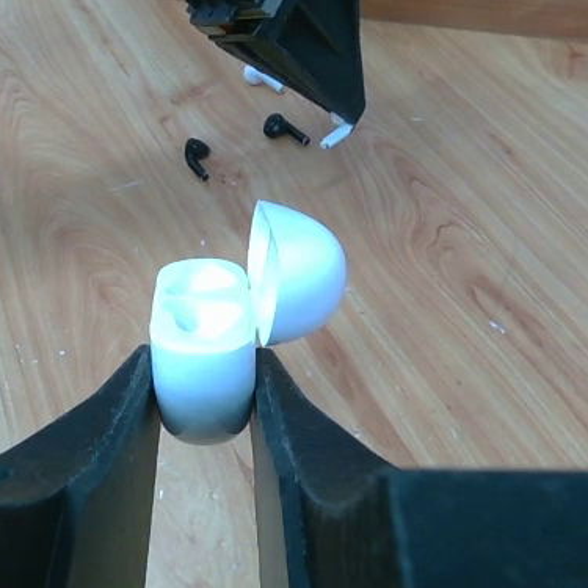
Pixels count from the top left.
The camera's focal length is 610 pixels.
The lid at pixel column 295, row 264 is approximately 2.0 centimetres in width.
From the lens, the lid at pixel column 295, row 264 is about 11.3 centimetres away.
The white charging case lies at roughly 11.9 centimetres from the camera.
